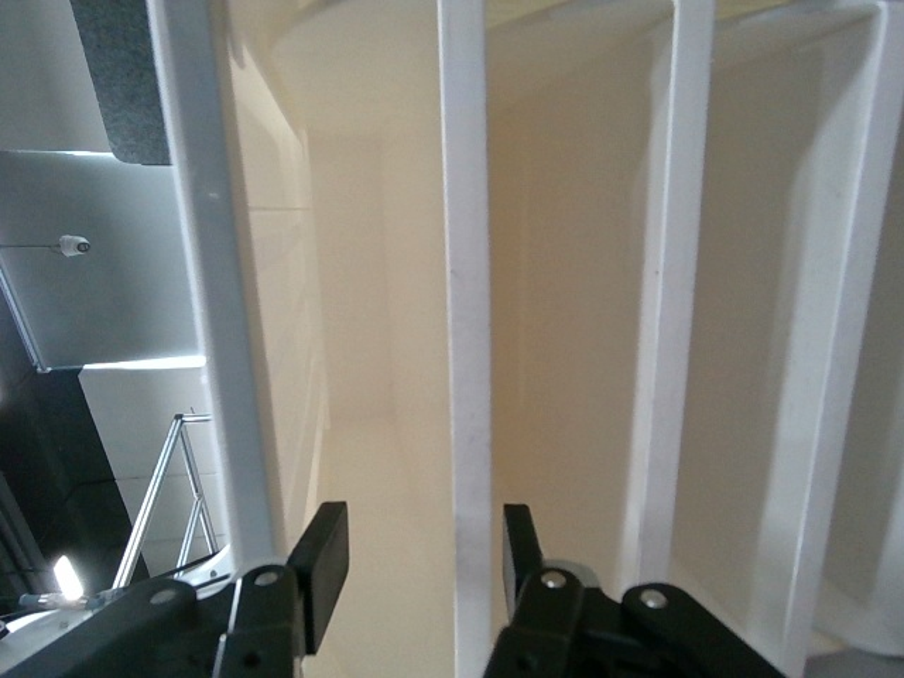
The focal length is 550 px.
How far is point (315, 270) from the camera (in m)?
0.475
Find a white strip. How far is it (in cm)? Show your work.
Position in the image: (466, 353)
Edge pixels: (448, 339), (491, 338)
Span in the image = sqrt((491 - 448)**2 + (339 - 338)**2) = 43 px
Real span ~ 1.1 cm
Distance from the camera = focal length * real span / span in the image = 550 * 1.1 / 43 = 14.1 cm
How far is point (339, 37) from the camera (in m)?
0.180
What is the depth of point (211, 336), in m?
0.140
